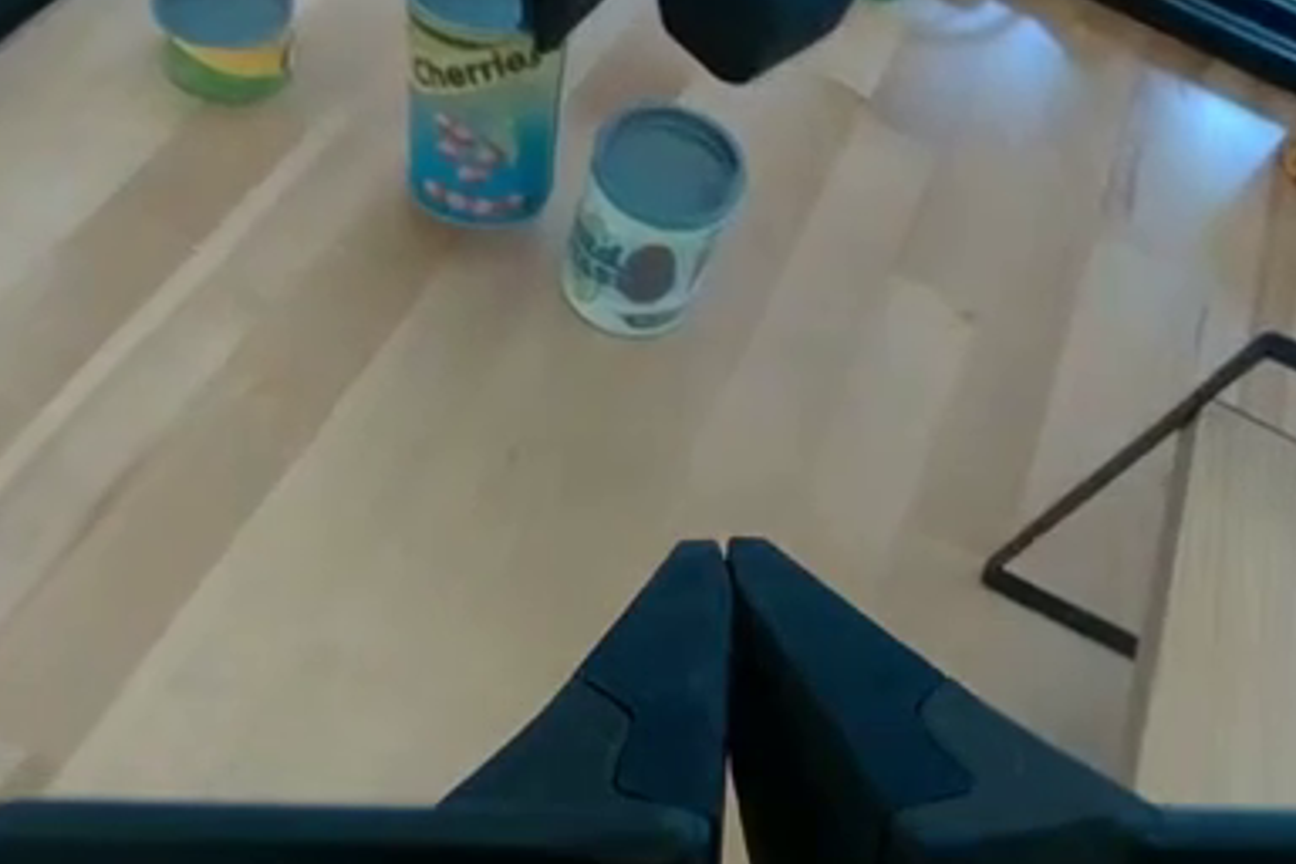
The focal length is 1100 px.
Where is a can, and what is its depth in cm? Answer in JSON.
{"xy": [663, 187], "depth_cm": 45.0}
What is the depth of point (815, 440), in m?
0.492
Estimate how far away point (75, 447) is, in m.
0.423
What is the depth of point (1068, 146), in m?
0.635
